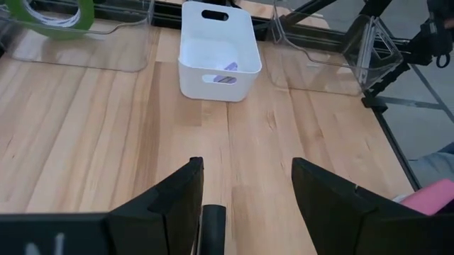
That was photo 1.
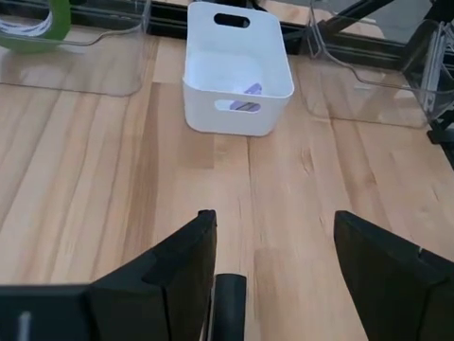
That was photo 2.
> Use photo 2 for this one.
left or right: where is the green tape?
left
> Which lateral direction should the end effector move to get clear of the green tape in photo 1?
right
